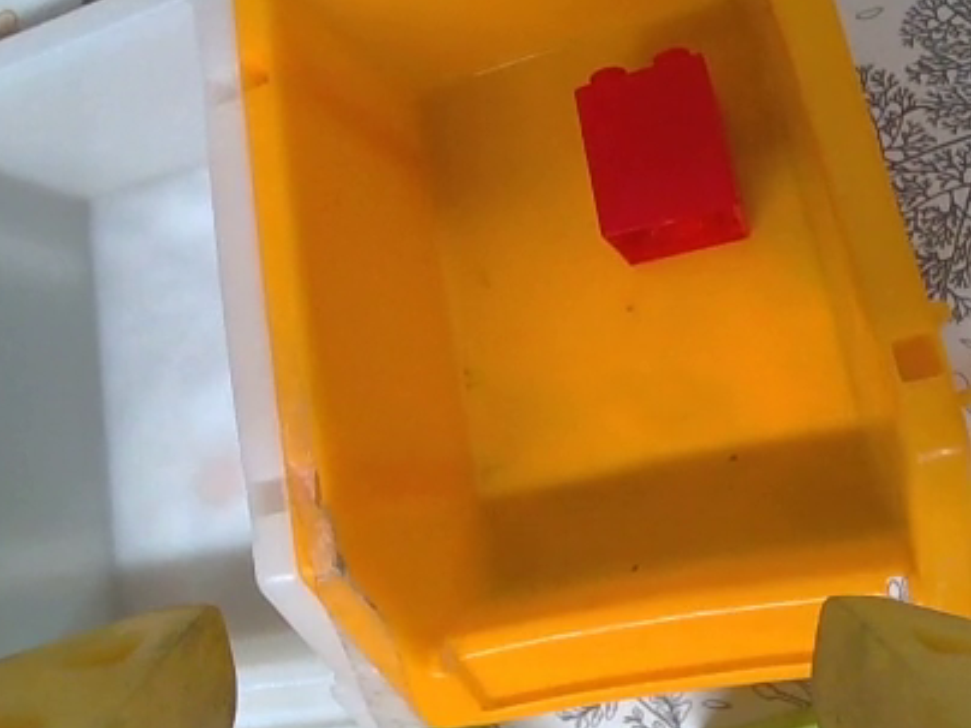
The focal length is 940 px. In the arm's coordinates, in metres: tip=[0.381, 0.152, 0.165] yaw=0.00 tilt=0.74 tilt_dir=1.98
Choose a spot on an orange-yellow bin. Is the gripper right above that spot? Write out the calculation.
Orange-yellow bin: at (366, 337)
Going straight down, the gripper lands at: (703, 568)
Offset right in the image ≈ -0.067 m
Offset up in the image ≈ 0.051 m
Image right, in the arm's axes = (cos(yaw), sin(yaw)) = (cos(0.00), sin(0.00)) = (1.000, 0.000)
Image up, in the arm's axes = (-sin(yaw), cos(yaw)) = (0.000, 1.000)
Move = offset right · image right + offset up · image up = -0.067 · (1.000, 0.000) + 0.051 · (0.000, 1.000) = (-0.067, 0.051) m
Target = tip + move = (0.381, 0.152) + (-0.067, 0.051) = (0.314, 0.203) m
Distance to move = √((-0.067)² + 0.051²) = 0.084 m
Lined up (within 0.02 m)? 0.084 ≥ 0.02, so no
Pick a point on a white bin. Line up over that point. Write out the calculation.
White bin: at (1, 385)
Going straight down, the gripper lands at: (703, 568)
Offset right in the image ≈ -0.189 m
Offset up in the image ≈ 0.048 m
Image right, in the arm's axes = (cos(yaw), sin(yaw)) = (cos(0.00), sin(0.00)) = (1.000, 0.000)
Image up, in the arm's axes = (-sin(yaw), cos(yaw)) = (0.000, 1.000)
Move = offset right · image right + offset up · image up = -0.189 · (1.000, 0.000) + 0.048 · (0.000, 1.000) = (-0.189, 0.048) m
Target = tip + move = (0.381, 0.152) + (-0.189, 0.048) = (0.192, 0.200) m
Distance to move = √((-0.189)² + 0.048²) = 0.195 m
Lined up before moving (within 0.02 m)? 0.195 ≥ 0.02, so no
